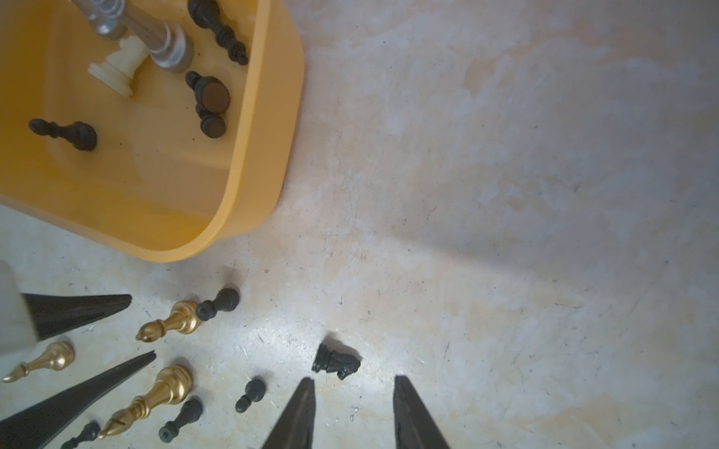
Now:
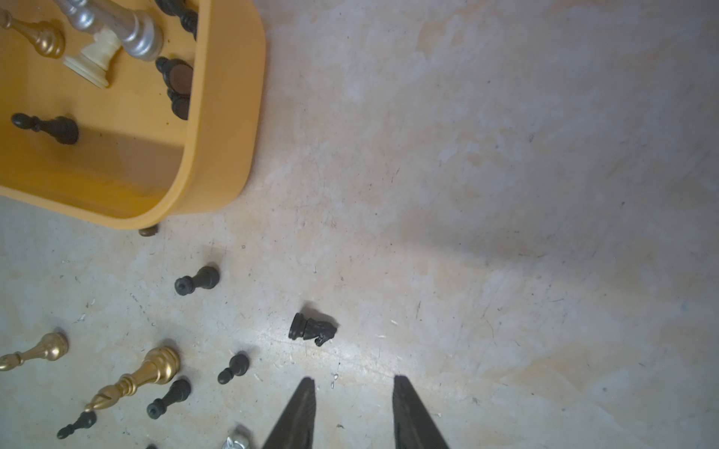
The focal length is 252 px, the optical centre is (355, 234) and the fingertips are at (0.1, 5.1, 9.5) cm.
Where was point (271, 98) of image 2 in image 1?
[305, 123]
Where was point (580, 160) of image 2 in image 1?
[625, 215]
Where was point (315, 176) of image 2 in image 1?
[347, 205]
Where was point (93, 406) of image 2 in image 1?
[107, 432]
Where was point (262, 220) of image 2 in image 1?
[288, 246]
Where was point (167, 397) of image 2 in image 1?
[179, 419]
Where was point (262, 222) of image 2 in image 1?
[288, 248]
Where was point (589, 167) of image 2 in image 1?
[634, 223]
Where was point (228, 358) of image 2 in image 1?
[244, 383]
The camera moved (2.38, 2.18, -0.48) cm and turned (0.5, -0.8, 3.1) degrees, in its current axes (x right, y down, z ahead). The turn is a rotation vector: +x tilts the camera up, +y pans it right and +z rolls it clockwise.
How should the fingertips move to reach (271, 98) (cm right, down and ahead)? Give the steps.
Same point in image 1: (305, 123)
Lens distortion: small
Without the rotation = (305, 123) rotated by (-0.5, 0.8, -3.1) degrees = (303, 129)
Disparity in x = 303 - 271 = 32 px
Pixels from centre = 303 - 355 = -52 px
Depth = (focal length * move right - pixels from centre * move ahead) / disparity = (252 * 2.38 - (-52) * (-0.48)) / 32 = (599.76 - 24.96) / 32 = 574.8 / 32 = 18.0 cm
Right of the camera ~ -6.0 cm
Down from the camera ~ -9.1 cm
From the fingertips = (right, down, depth) - fingertips = (-6.0, -9.1, 18.0) - (0.1, 5.1, 9.5) = (-6.1, -14.2, 8.5) cm
Between the fingers? no
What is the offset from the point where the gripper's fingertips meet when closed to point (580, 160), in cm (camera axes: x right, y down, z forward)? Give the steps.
Same point in image 1: (625, 215)
Lens distortion: small
Without the rotation = (625, 215) rotated by (-0.5, 0.8, -3.1) degrees = (631, 202)
Disparity in x = 631 - 580 = 51 px
Pixels from centre = 631 - 355 = 276 px
Depth = (focal length * move right - pixels from centre * move ahead) / disparity = (252 * 2.38 - 276 * (-0.48)) / 51 = (599.76 - (-132.48)) / 51 = 732.24 / 51 = 14.4 cm
Right of the camera ~ 12.9 cm
Down from the camera ~ -4.0 cm
From the fingertips = (right, down, depth) - fingertips = (12.9, -4.0, 14.4) - (0.1, 5.1, 9.5) = (12.8, -9.1, 4.9) cm
Between the fingers? no
